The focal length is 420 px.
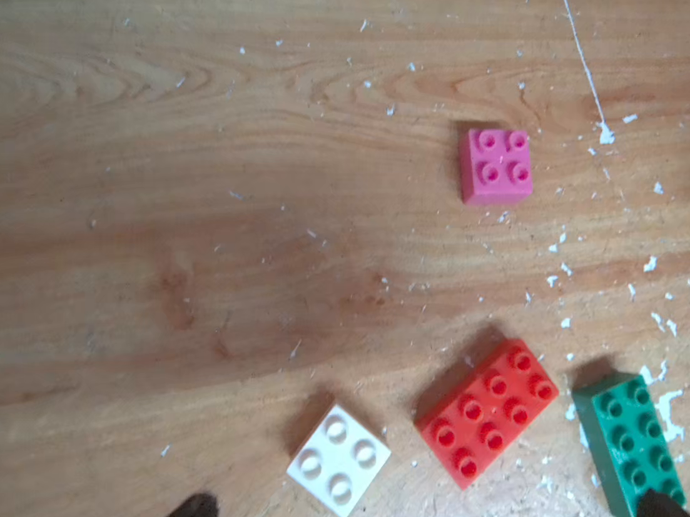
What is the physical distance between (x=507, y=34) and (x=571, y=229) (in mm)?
114

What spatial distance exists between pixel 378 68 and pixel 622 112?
0.148m

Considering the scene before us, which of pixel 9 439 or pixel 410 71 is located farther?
pixel 410 71

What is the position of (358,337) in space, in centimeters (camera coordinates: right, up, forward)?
(0.8, -3.6, 20.7)

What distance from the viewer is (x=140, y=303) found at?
207 mm

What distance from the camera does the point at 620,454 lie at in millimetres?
181

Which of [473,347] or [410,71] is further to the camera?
[410,71]

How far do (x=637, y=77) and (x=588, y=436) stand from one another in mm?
204

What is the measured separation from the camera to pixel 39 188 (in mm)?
214

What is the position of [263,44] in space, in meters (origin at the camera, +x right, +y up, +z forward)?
(-0.039, 0.102, 0.230)

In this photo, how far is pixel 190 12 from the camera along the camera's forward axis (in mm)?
231

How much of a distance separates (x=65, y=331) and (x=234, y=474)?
0.093 metres

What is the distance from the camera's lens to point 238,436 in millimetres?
198

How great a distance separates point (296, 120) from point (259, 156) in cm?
2.6

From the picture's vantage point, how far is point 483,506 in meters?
0.195

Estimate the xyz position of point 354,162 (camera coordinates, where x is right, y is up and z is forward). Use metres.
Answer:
(0.007, 0.046, 0.221)

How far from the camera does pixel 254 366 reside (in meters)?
0.204

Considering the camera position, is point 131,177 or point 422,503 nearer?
point 422,503

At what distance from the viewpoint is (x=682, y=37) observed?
242mm

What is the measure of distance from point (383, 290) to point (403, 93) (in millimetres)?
101

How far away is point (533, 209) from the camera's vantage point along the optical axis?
22.0cm
